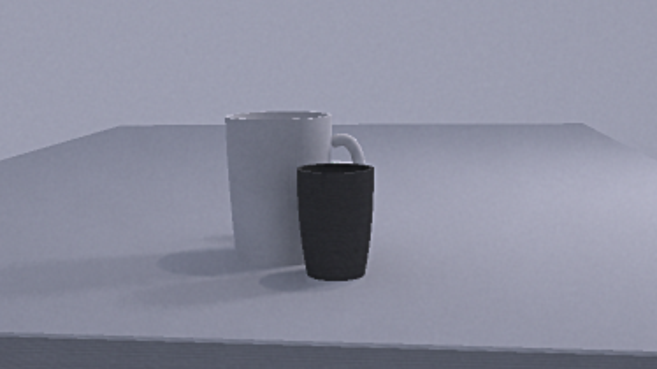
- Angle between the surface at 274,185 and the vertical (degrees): 3 deg
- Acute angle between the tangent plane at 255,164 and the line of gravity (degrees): 2 deg
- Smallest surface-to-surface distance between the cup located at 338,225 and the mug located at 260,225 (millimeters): 6 millimeters
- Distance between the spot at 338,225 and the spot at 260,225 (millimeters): 78 millimeters
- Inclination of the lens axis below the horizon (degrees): 9 deg
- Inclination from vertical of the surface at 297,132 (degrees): 1 deg
